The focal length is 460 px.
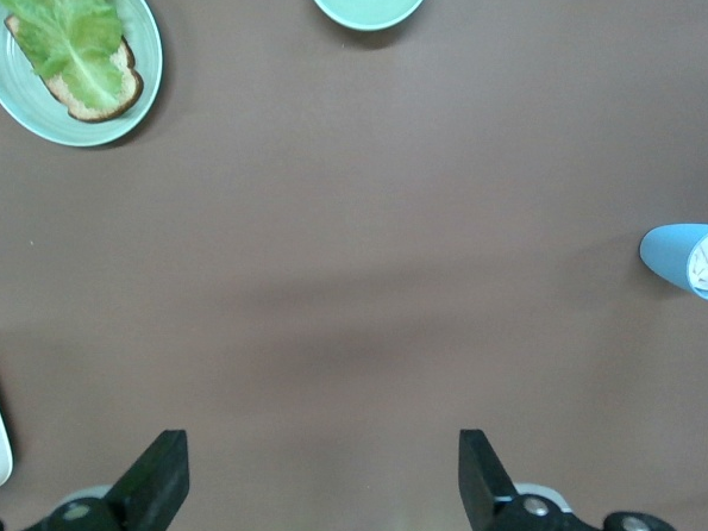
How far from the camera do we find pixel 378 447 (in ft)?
2.041

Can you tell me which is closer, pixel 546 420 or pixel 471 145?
pixel 471 145

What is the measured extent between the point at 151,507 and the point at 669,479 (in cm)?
74.3

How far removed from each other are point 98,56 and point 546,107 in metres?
0.505

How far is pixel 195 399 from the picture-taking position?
60.7cm

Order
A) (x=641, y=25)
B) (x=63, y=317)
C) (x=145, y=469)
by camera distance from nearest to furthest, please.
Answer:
(x=145, y=469), (x=641, y=25), (x=63, y=317)

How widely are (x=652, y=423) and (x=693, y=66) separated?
1.471 ft

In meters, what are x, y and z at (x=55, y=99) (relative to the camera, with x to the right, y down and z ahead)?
(-0.343, -0.190, 0.524)

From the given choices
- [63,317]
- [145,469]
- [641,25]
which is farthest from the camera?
[63,317]

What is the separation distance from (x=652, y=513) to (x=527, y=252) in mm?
426

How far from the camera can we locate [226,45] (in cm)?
51.5

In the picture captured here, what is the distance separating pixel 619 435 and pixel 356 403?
0.359 m

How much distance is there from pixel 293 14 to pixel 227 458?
0.565 metres

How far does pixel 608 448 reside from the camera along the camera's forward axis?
622mm

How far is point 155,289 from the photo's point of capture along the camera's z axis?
1.888 feet

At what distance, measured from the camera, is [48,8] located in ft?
1.597

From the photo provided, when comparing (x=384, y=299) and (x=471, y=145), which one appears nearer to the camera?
(x=471, y=145)

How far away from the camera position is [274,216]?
0.556 metres

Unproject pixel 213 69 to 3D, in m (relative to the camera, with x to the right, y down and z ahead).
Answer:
(-0.159, -0.222, 0.520)

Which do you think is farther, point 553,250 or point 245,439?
point 245,439

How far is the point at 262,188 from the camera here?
549 mm

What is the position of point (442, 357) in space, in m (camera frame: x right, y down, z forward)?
(0.113, 0.119, 0.594)

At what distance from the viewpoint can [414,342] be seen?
1.935ft
